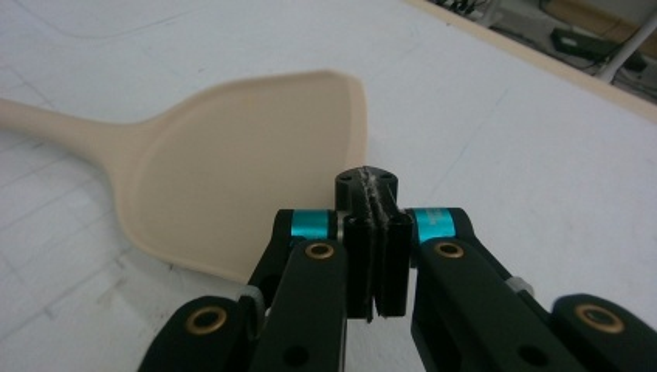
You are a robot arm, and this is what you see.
Point column 268, row 292 appears at a camera distance of 72 mm.
The camera sees point column 374, row 62 at a depth of 223 mm.
The direct distance between point column 406, row 81 and point column 268, row 292 works out to 180 mm.
The camera depth at point column 487, row 211 is 157 mm.
